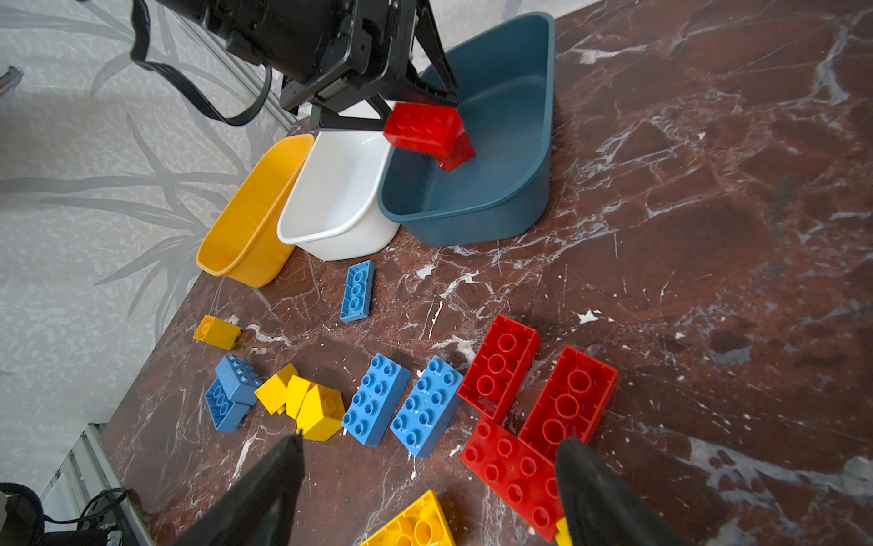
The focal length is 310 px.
[request] Sideways adjustment for the yellow lego at (216, 332) (metres)?
[reply] left 0.279
[request] Is the hollow yellow brick at (319, 417) at a distance of less than 0.5 meters from the tips of the gripper fingers?
[reply] Yes
[request] how far forward must the claw go to be level with the yellow lego at (216, 332)
Measure in metres.
[reply] 0.281
